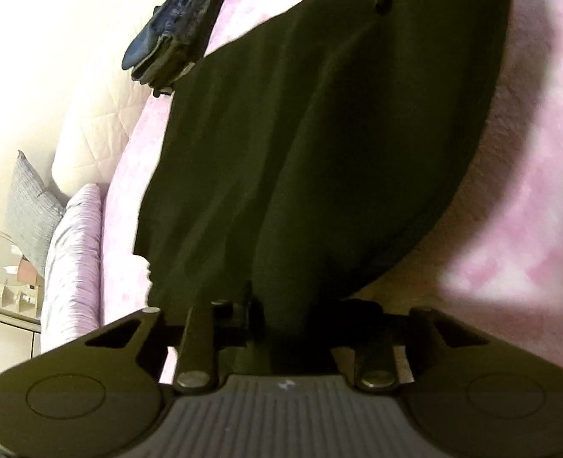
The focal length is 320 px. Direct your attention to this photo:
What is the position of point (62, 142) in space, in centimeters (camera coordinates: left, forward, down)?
(81.7, 91.9, -31.1)

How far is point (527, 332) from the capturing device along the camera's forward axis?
0.096 meters

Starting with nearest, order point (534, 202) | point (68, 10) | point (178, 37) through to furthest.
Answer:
point (534, 202) → point (178, 37) → point (68, 10)

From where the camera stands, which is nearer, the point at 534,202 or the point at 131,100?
the point at 534,202

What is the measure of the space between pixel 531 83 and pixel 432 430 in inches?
6.40

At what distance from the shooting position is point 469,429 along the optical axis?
0.142ft

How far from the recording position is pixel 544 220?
0.100 m

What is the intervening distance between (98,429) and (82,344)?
0.115 feet

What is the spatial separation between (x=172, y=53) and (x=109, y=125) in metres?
0.509

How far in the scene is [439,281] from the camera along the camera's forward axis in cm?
13.6

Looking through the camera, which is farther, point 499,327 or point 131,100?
point 131,100

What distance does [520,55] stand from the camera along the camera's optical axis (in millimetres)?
113

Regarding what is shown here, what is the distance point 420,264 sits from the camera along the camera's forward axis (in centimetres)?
14.6

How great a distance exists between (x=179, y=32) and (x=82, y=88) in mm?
586

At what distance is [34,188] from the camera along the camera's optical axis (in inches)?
35.97

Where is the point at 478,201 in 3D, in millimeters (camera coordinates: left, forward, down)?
(-94, 128, -12)

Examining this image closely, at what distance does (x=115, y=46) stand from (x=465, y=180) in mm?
1061

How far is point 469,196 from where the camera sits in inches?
5.20

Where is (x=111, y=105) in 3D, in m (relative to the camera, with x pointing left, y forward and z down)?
(0.571, 0.872, -0.404)

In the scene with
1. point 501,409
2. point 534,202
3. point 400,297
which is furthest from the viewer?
point 400,297

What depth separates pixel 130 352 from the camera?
0.072 meters

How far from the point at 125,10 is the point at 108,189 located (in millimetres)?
637

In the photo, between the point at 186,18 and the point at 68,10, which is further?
the point at 68,10
